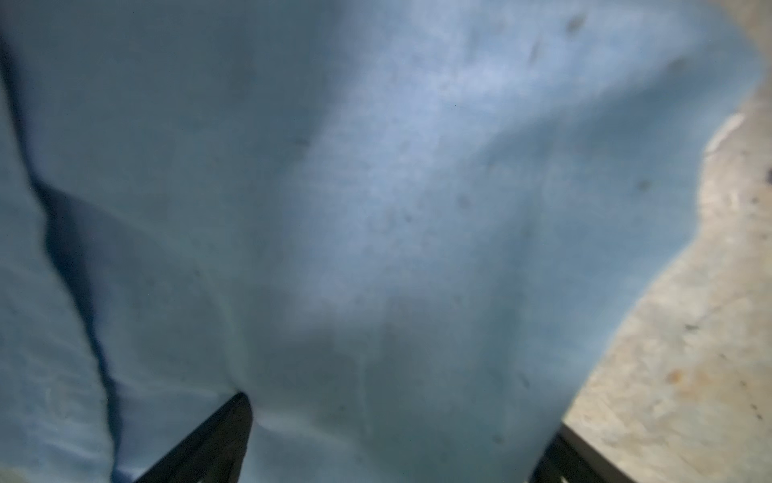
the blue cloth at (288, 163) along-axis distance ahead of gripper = 0.5 centimeters
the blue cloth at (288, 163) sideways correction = left 2.1 centimeters
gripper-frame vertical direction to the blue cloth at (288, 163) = up
